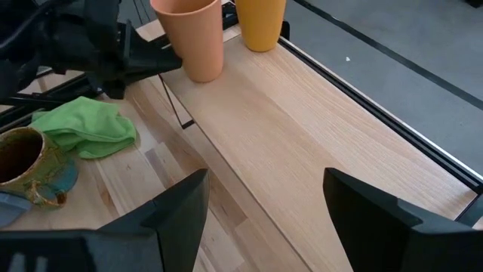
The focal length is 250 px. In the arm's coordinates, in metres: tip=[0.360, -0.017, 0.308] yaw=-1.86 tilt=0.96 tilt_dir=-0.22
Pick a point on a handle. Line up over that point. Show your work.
Handle: pixel (35, 197)
Where the gripper would land: (274, 249)
Error right in the image ≈ -0.354 m
Error up in the image ≈ 0.083 m
Image right, in the arm's axes = (cos(yaw), sin(yaw)) = (cos(-1.86), sin(-1.86)) = (-0.285, -0.958)
Image up, in the arm's axes = (-sin(yaw), cos(yaw)) = (0.958, -0.285)
Move = error right × image right + error up × image up = -0.354 × (-0.285, -0.958) + 0.083 × (0.958, -0.285) = (0.180, 0.315) m
New position = tip + move = (0.360, -0.017) + (0.180, 0.315) = (0.540, 0.298) m
Distance to move = √(0.180² + 0.315²) = 0.363 m
Lined up already (within 0.02 m)? 0.363 ≥ 0.02, so no
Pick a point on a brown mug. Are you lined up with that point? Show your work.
Brown mug: pixel (38, 167)
Where the gripper would land: (274, 249)
Error right in the image ≈ -0.355 m
Error up in the image ≈ 0.124 m
Image right, in the arm's axes = (cos(yaw), sin(yaw)) = (cos(-1.86), sin(-1.86)) = (-0.285, -0.958)
Image up, in the arm's axes = (-sin(yaw), cos(yaw)) = (0.958, -0.285)
Move = error right × image right + error up × image up = -0.355 × (-0.285, -0.958) + 0.124 × (0.958, -0.285) = (0.220, 0.305) m
New position = tip + move = (0.360, -0.017) + (0.220, 0.305) = (0.580, 0.288) m
Distance to move = √(0.220² + 0.305²) = 0.376 m
Lined up (within 0.02 m)? 0.376 ≥ 0.02, so no
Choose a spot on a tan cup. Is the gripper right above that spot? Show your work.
Tan cup: pixel (190, 17)
Where the gripper would land: (274, 249)
Error right in the image ≈ -0.083 m
Error up in the image ≈ 0.229 m
Image right, in the arm's axes = (cos(yaw), sin(yaw)) = (cos(-1.86), sin(-1.86)) = (-0.285, -0.958)
Image up, in the arm's axes = (-sin(yaw), cos(yaw)) = (0.958, -0.285)
Move = error right × image right + error up × image up = -0.083 × (-0.285, -0.958) + 0.229 × (0.958, -0.285) = (0.243, 0.014) m
New position = tip + move = (0.360, -0.017) + (0.243, 0.014) = (0.603, -0.003) m
Distance to move = √(0.243² + 0.014²) = 0.243 m
Lined up (within 0.02 m)? 0.243 ≥ 0.02, so no
